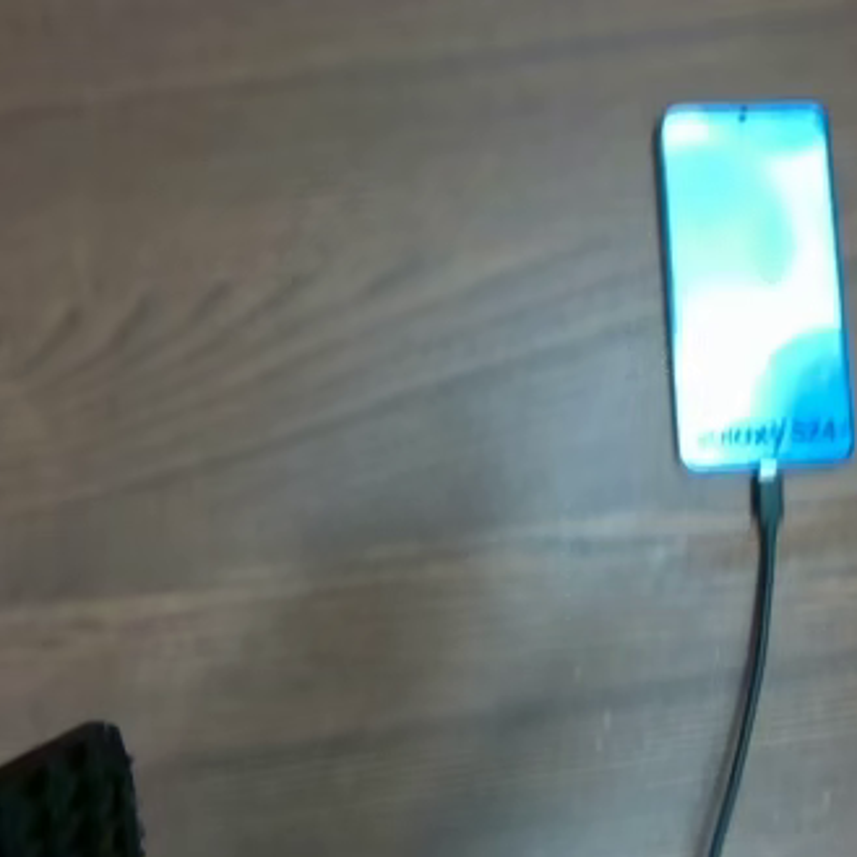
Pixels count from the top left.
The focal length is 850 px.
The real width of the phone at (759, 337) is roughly 7.5 cm.
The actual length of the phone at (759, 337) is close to 15.6 cm.
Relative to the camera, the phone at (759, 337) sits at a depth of 36.1 cm.
